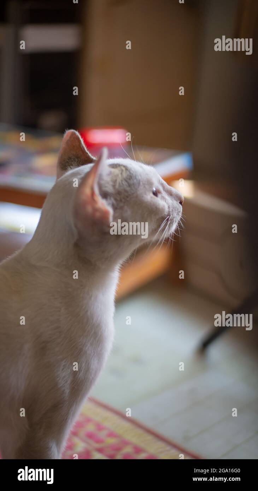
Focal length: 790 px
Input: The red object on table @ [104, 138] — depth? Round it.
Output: 2.6 m
